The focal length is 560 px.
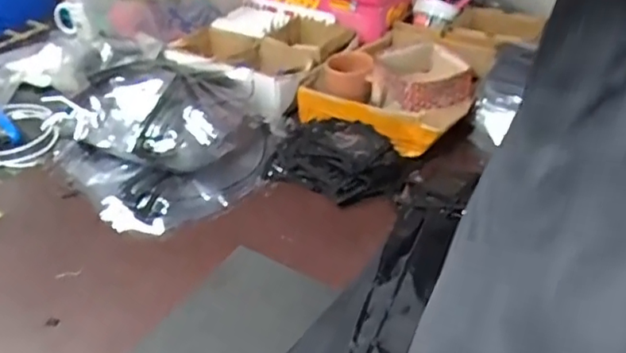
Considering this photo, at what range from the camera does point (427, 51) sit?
3.623 ft

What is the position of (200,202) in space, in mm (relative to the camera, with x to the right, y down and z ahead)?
(-162, 37, 811)

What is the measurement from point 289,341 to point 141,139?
1.235ft

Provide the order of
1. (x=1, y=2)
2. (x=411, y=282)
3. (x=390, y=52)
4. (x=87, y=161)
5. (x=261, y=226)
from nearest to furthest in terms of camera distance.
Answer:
(x=411, y=282)
(x=261, y=226)
(x=87, y=161)
(x=390, y=52)
(x=1, y=2)

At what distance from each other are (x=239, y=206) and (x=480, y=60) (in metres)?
0.55

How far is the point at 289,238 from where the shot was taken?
76.6cm

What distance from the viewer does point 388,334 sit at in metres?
0.55

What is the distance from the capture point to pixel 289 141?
34.87 inches

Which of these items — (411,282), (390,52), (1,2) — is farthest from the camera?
(1,2)

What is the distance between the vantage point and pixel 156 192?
80.2cm

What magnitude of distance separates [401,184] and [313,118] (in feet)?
0.72

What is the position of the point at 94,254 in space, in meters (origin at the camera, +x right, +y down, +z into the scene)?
(-0.295, 0.106, 0.761)

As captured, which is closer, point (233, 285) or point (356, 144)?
point (233, 285)

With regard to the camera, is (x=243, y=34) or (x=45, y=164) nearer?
(x=45, y=164)

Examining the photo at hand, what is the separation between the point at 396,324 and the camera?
1.844 ft

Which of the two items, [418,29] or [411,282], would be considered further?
[418,29]

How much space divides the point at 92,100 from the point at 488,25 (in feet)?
2.63

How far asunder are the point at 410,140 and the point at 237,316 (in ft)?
1.25

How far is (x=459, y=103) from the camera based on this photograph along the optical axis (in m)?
0.98

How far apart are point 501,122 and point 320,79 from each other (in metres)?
0.34

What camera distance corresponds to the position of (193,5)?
4.398 ft

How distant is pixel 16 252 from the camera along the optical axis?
77.4 centimetres

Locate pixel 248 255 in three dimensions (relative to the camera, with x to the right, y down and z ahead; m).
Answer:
(-0.082, 0.100, 0.714)
